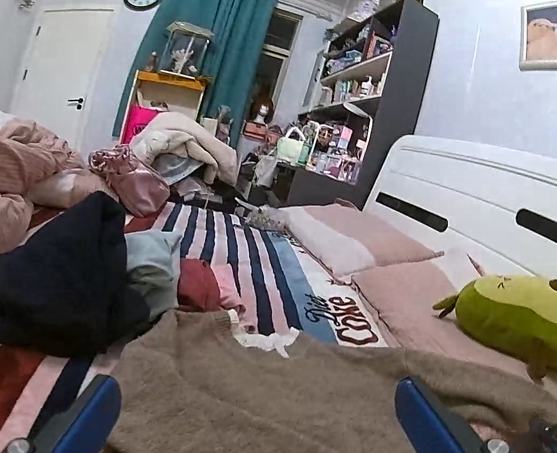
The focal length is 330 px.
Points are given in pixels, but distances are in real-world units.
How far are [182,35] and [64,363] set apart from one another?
9.539 feet

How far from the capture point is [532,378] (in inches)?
15.99

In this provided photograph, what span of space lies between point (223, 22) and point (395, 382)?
3127mm

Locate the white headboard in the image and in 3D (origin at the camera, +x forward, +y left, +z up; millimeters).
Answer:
(526, 209), at (787, -753, 89)

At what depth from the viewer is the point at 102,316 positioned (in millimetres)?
358

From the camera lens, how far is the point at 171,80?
8.293ft

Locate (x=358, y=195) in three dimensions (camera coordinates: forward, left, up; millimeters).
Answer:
(1694, -422, 169)

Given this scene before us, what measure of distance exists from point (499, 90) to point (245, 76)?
223.5 centimetres

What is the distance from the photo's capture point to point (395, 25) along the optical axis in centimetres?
166.4

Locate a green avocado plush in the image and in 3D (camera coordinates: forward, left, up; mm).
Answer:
(532, 322), at (457, -481, -150)

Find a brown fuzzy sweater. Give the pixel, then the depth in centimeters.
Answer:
(260,445), 28.4 centimeters

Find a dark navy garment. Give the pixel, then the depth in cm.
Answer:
(57,280), 34.5 cm

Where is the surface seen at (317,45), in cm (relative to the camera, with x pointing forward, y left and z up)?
(295.2, -40.8, 185.9)

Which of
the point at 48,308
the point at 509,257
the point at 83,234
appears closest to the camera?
the point at 48,308

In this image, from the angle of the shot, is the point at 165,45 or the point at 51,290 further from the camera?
the point at 165,45

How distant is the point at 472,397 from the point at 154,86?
2987 mm

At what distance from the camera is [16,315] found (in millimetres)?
304

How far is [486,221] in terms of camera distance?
928mm

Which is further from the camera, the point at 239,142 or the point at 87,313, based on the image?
the point at 239,142

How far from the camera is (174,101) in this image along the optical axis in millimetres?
2646

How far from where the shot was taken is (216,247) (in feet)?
3.17
